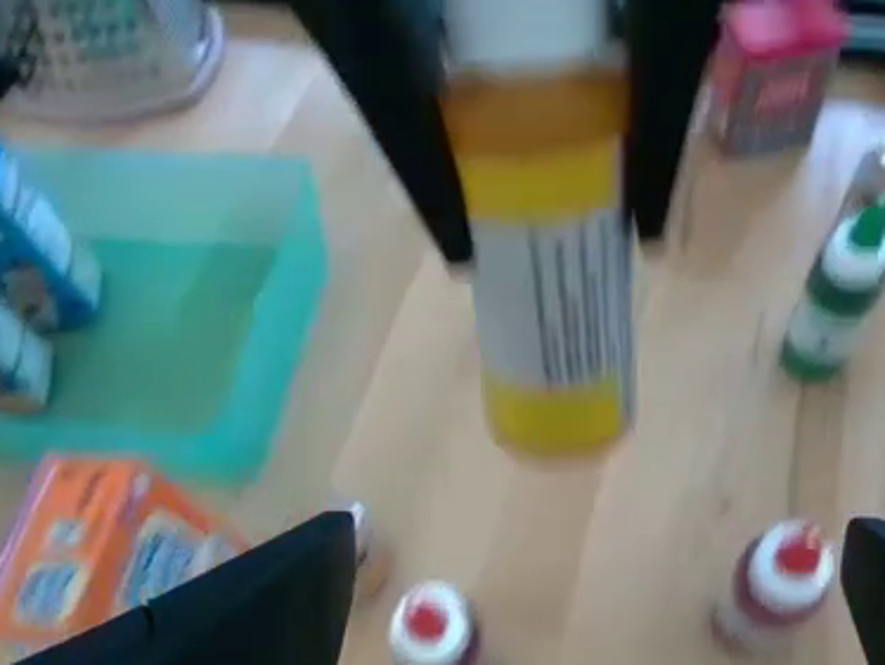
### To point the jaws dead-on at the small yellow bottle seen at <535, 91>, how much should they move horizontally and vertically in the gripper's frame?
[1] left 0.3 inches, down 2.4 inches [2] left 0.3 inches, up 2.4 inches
2

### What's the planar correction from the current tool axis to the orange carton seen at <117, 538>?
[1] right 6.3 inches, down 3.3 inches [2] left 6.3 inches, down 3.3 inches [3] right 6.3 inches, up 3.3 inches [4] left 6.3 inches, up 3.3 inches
2

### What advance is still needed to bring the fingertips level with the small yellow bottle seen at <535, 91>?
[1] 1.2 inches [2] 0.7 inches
1

